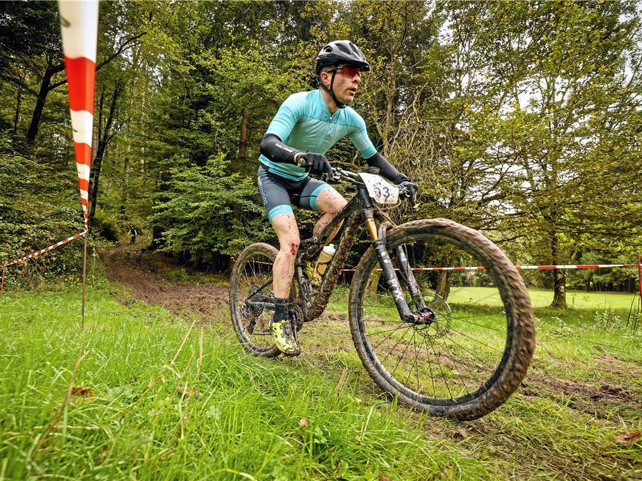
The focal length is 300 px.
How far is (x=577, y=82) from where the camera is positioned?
8611 mm

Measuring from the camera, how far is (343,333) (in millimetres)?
4195

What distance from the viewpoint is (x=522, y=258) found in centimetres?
1031

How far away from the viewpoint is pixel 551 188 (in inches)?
293

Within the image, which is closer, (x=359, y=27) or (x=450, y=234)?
(x=450, y=234)

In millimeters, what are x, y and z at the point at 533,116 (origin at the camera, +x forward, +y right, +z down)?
(7258, 5014, -2930)

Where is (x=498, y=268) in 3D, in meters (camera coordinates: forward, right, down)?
(1.53, 0.89, 0.14)

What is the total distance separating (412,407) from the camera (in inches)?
66.1

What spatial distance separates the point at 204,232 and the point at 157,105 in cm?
674

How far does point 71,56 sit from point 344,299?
26.1 ft

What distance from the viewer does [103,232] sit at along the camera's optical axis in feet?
62.7

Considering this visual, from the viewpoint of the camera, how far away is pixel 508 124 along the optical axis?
23.4 feet

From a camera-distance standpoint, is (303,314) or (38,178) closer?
(303,314)

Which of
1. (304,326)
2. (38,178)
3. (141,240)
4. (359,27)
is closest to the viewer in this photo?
(304,326)

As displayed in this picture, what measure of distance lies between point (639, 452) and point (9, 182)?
11.6m

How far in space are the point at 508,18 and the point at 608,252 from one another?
818 cm

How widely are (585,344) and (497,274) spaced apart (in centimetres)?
403

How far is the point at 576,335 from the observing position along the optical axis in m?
5.20

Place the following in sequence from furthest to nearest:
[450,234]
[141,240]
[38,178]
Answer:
[141,240], [38,178], [450,234]

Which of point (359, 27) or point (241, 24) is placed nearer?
point (359, 27)

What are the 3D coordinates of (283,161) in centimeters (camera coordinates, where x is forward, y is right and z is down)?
(209, -26, -55)

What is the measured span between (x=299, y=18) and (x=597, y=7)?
10083mm

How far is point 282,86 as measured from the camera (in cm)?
1133
